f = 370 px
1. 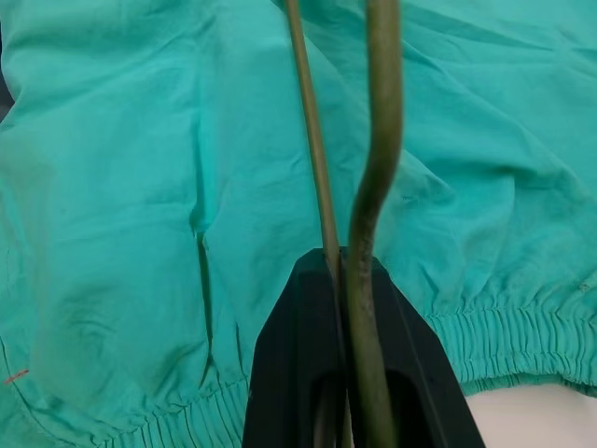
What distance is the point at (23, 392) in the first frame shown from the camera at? The point at (23, 392) in the first frame shown lies at roughly 121 millimetres from the camera.
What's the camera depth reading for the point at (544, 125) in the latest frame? The image puts the point at (544, 125) in the latest frame at a depth of 176 millimetres.
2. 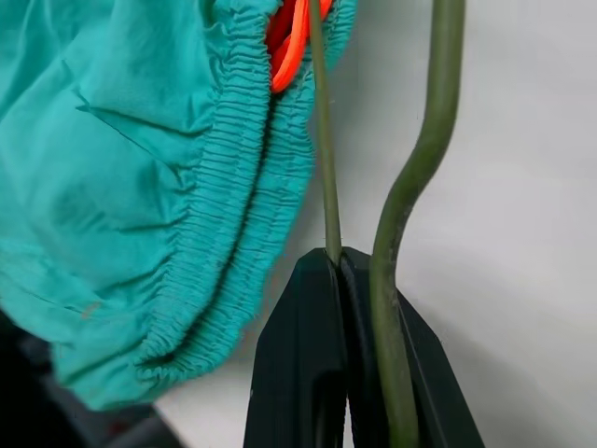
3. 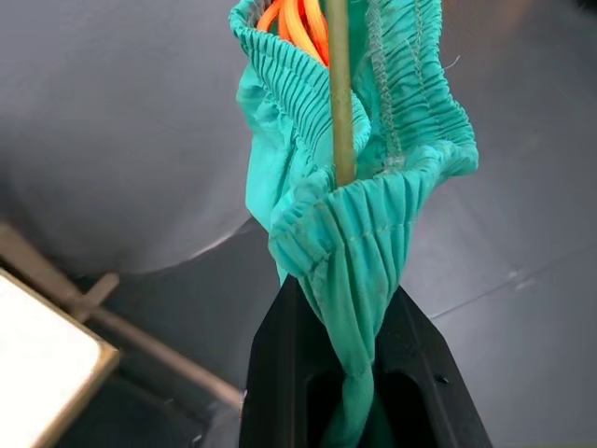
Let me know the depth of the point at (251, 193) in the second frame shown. The point at (251, 193) in the second frame shown has a depth from the camera of 119 millimetres.
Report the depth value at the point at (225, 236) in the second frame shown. The estimated depth of the point at (225, 236) in the second frame shown from the camera is 119 millimetres.
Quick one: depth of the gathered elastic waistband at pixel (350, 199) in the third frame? The distance from the camera to the gathered elastic waistband at pixel (350, 199) in the third frame is 60 millimetres.
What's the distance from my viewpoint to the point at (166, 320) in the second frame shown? The camera sees the point at (166, 320) in the second frame shown at a depth of 120 millimetres.
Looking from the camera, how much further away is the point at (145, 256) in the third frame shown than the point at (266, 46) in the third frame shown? The extra depth of the point at (145, 256) in the third frame shown over the point at (266, 46) in the third frame shown is 782 millimetres.
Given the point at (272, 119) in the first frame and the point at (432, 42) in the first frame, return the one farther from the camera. Of the point at (272, 119) in the first frame and the point at (432, 42) in the first frame, the more distant from the viewpoint is the point at (432, 42) in the first frame.
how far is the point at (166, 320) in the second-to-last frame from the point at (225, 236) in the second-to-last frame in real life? The 3D distance between the point at (225, 236) in the second-to-last frame and the point at (166, 320) in the second-to-last frame comes to 34 millimetres.
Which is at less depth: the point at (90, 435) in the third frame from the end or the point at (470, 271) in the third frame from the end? Looking at the point at (90, 435) in the third frame from the end and the point at (470, 271) in the third frame from the end, the camera sits closer to the point at (90, 435) in the third frame from the end.
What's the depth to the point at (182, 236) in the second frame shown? The estimated depth of the point at (182, 236) in the second frame shown from the camera is 122 millimetres.
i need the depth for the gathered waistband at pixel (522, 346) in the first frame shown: The gathered waistband at pixel (522, 346) in the first frame shown sits 131 millimetres from the camera.
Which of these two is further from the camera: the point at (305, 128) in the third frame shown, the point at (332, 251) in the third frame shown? Of the point at (305, 128) in the third frame shown and the point at (332, 251) in the third frame shown, the camera is farther from the point at (305, 128) in the third frame shown.
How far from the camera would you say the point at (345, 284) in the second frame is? The distance from the camera to the point at (345, 284) in the second frame comes out to 78 millimetres.
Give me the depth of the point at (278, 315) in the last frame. Looking through the camera, the point at (278, 315) in the last frame is about 64 millimetres away.
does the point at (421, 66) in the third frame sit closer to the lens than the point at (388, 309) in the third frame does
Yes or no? No
